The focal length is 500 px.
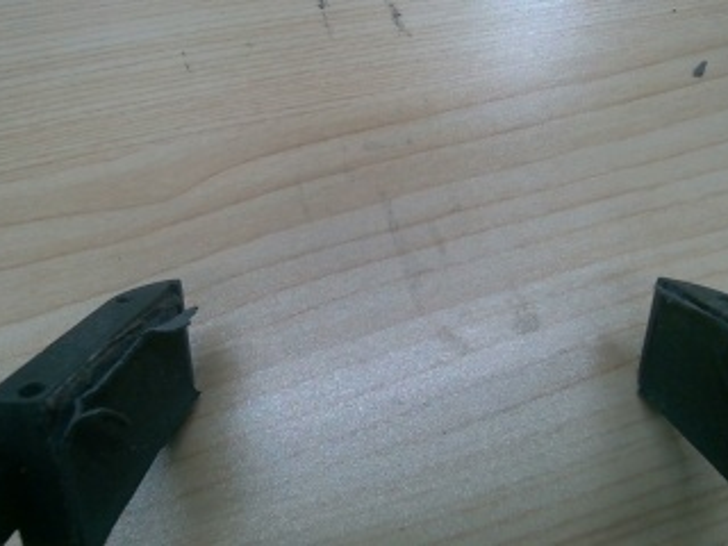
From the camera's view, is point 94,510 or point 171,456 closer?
point 94,510

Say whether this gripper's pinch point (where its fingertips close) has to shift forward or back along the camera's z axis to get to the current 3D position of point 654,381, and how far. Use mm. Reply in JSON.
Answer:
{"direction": "back", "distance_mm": 25}

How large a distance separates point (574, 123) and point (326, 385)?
0.09m

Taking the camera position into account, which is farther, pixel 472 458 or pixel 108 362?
pixel 472 458

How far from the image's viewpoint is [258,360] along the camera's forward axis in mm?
103

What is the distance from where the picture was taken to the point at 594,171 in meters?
0.12

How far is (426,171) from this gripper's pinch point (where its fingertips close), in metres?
0.04

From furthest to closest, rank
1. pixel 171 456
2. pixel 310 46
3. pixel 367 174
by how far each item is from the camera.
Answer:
pixel 310 46, pixel 367 174, pixel 171 456

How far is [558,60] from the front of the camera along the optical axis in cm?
14.2

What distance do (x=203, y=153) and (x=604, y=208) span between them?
0.331 feet

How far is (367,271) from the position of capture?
112 mm

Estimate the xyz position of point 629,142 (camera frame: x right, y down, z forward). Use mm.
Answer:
(69, -34, 129)

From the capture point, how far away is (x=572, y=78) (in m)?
0.14

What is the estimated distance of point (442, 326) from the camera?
0.11 metres

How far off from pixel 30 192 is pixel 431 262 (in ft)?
0.33

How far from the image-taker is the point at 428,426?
0.10 meters

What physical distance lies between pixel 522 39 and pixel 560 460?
0.385ft

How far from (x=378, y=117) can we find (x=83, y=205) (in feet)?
0.26

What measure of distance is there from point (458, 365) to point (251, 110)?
3.39 inches

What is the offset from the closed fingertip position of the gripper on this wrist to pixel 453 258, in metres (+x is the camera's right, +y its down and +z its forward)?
(0.011, -0.011, 0.000)

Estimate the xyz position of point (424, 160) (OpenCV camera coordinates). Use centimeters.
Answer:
(1.5, -2.9, 12.6)

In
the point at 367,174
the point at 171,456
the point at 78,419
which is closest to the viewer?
the point at 78,419

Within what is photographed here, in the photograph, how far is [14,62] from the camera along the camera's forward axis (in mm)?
142

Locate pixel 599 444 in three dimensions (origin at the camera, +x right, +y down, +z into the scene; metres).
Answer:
(0.046, 0.034, 0.097)

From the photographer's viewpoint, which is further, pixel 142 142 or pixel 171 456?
pixel 142 142

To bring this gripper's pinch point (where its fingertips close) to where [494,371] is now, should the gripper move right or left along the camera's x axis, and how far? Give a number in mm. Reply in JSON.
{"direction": "right", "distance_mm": 17}

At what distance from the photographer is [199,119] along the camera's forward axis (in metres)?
0.13
